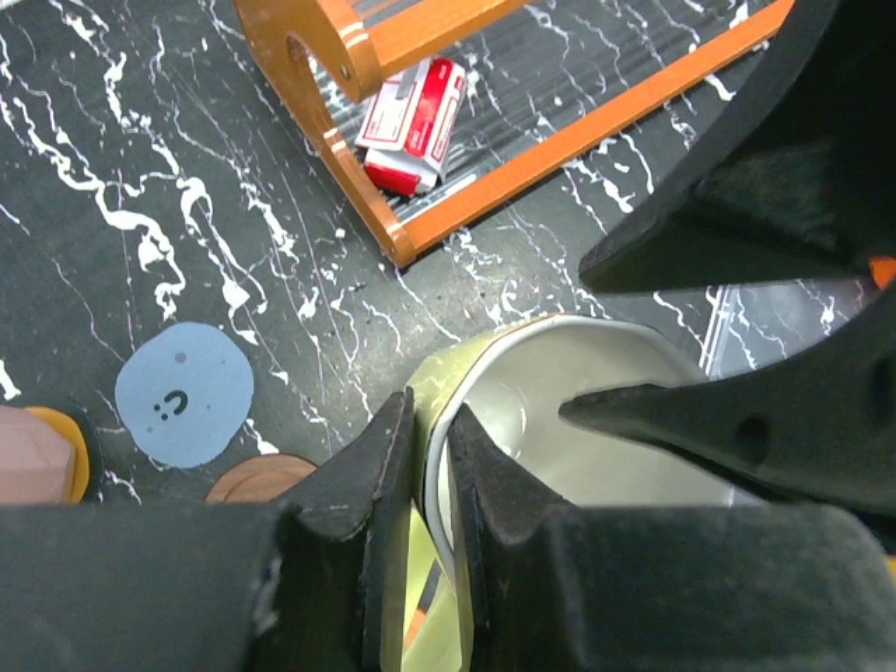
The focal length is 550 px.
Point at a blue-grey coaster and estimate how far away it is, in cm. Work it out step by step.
Location: (185, 385)
Edge pixels: (136, 444), (234, 346)
Size in pixels = sqrt((234 - 136)^2 + (444 - 346)^2) = 139 px
True size: about 8.3 cm
Depth = focal length * true size / size in pixels = 550 * 8.3 / 139 = 32.8 cm
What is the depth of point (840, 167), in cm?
10.4
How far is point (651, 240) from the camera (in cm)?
13.7
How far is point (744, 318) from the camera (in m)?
0.40
